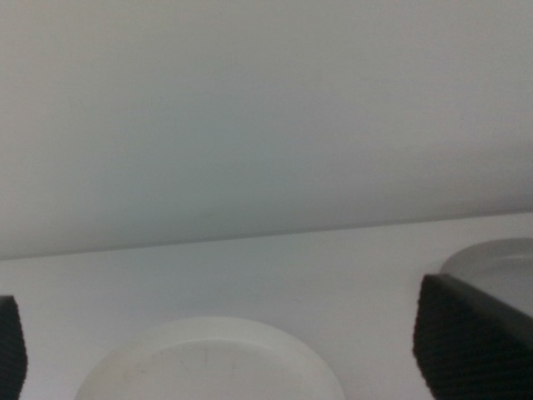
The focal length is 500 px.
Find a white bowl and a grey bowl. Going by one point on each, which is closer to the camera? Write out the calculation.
White bowl: at (209, 361), depth: about 40.5 cm
Grey bowl: at (503, 258), depth: about 52.7 cm
Comparison: 40.5 < 52.7
Closer to the camera: white bowl
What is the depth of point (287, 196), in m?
0.65
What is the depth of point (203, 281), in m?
0.53
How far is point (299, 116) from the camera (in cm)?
61.0
